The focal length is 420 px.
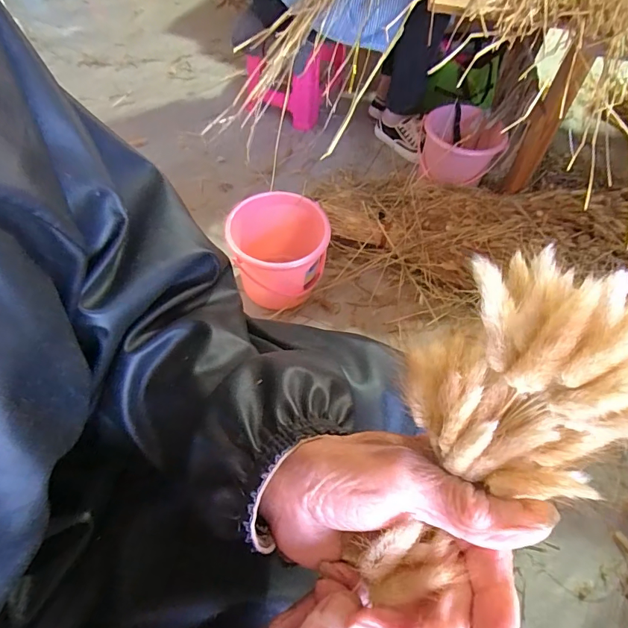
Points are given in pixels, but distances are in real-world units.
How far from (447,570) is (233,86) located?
5.324 ft

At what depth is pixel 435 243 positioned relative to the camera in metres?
1.021

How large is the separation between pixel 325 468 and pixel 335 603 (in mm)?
60

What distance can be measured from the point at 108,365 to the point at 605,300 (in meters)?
0.297

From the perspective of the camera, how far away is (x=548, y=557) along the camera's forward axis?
747 mm

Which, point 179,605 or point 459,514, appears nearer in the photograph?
point 459,514

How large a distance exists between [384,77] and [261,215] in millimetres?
797

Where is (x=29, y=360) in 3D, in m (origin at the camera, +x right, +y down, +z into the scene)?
(-0.140, 0.023, 0.206)

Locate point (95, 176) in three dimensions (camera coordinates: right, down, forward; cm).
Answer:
(-14.2, -8.9, 27.1)

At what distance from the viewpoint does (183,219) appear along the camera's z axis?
0.340 metres

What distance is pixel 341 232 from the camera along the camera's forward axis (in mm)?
1081

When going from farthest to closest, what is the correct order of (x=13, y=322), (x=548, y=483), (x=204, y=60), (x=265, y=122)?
(x=204, y=60), (x=265, y=122), (x=13, y=322), (x=548, y=483)

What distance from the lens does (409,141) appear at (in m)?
1.346

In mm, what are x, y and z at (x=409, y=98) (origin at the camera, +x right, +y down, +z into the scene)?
(333, -756, 1467)

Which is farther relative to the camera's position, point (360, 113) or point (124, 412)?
point (360, 113)

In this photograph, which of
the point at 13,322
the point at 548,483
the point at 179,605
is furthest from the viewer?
the point at 179,605

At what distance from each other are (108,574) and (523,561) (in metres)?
0.725

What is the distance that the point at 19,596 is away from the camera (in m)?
0.290

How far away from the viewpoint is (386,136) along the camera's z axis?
137.0 cm

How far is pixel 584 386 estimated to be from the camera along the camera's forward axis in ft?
0.524

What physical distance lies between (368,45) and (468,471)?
3.916 feet

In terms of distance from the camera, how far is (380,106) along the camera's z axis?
1437 millimetres

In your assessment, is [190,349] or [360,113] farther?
[360,113]
